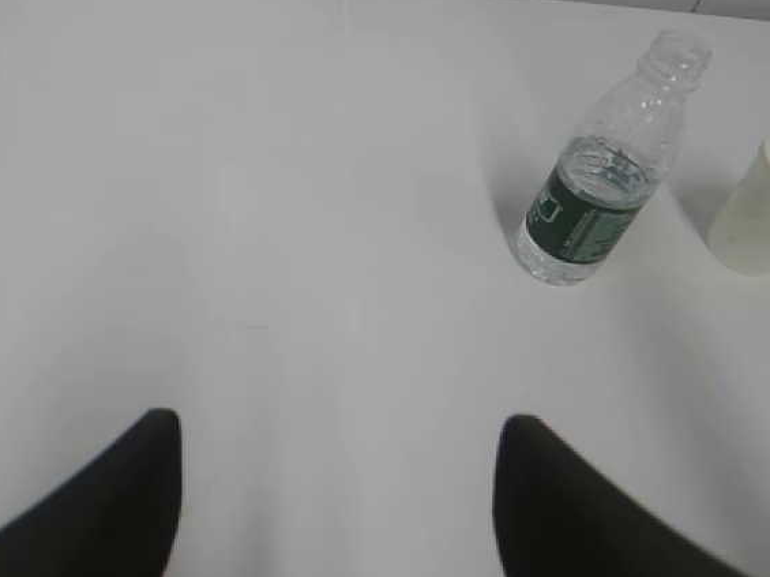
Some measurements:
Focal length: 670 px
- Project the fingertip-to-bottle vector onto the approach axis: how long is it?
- 260mm
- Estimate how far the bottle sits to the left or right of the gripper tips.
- 139mm right
